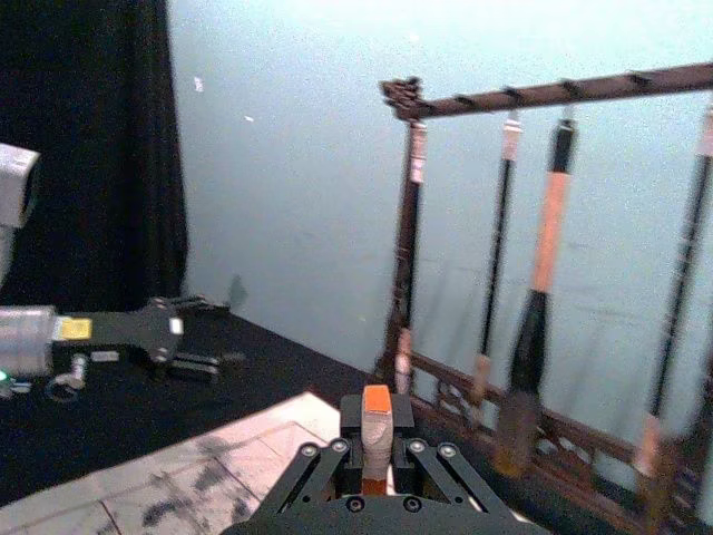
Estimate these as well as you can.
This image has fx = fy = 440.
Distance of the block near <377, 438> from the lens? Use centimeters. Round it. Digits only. 14
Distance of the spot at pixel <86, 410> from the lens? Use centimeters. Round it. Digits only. 48
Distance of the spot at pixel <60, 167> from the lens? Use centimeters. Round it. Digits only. 83
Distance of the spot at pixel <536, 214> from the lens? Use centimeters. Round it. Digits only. 45
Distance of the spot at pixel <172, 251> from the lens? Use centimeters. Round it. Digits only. 94
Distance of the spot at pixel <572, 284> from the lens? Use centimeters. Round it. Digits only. 43
